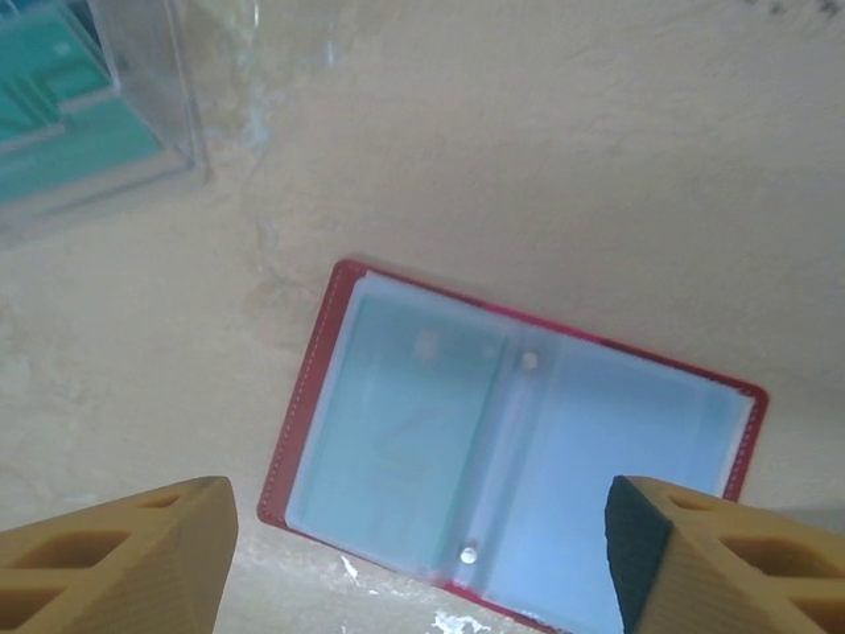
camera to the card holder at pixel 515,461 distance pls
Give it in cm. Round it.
18 cm.
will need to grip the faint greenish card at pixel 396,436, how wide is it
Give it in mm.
55 mm.
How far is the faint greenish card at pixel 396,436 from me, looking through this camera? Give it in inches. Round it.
7 in.
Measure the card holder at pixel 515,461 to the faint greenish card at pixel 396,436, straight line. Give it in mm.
43 mm.
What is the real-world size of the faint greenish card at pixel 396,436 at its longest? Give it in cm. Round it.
9 cm.
